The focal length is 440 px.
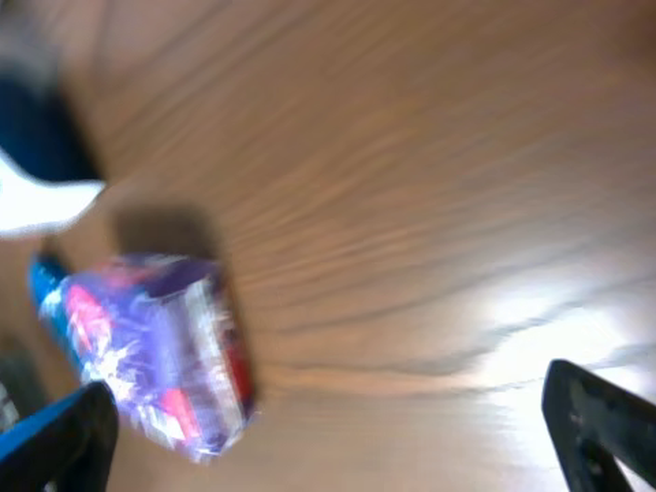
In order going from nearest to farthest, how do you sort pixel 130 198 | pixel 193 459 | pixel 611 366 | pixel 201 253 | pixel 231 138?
pixel 611 366 < pixel 231 138 < pixel 201 253 < pixel 130 198 < pixel 193 459

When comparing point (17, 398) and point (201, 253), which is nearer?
point (201, 253)

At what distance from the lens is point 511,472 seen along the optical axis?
215 millimetres

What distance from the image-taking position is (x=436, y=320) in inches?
8.20

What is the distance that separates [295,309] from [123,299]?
4.22 inches

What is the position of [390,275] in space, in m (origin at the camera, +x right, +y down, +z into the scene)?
(0.030, 0.014, 0.214)

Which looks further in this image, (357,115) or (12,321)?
(12,321)

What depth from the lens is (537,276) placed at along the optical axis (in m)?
0.174

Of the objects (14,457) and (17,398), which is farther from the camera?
(17,398)

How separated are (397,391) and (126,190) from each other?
238 mm

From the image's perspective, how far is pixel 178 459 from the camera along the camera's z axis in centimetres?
45.4

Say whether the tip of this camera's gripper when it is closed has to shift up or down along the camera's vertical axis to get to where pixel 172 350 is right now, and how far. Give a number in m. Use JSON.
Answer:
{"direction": "down", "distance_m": 0.029}

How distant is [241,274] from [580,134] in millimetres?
200

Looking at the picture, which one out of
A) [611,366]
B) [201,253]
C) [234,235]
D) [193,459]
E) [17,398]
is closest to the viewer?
[611,366]

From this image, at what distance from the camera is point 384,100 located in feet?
0.603

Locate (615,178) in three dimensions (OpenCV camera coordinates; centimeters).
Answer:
(9.5, -2.2, 14.8)

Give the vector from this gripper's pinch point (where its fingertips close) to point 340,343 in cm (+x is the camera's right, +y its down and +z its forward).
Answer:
(1.0, 2.1, 15.7)

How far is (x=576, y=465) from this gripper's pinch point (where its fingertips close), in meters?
0.051

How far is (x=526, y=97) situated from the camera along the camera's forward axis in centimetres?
15.4

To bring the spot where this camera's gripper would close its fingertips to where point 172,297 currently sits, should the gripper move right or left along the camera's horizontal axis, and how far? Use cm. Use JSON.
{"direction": "left", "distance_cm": 9.0}

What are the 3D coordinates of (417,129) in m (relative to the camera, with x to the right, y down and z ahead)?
(0.036, -0.047, 0.180)

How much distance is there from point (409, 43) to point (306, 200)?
0.295 ft

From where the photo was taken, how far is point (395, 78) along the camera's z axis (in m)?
0.178

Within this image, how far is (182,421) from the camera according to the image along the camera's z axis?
28.1 cm

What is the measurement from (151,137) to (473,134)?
209 millimetres

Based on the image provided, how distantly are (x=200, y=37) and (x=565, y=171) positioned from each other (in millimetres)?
187

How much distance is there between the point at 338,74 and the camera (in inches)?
7.54
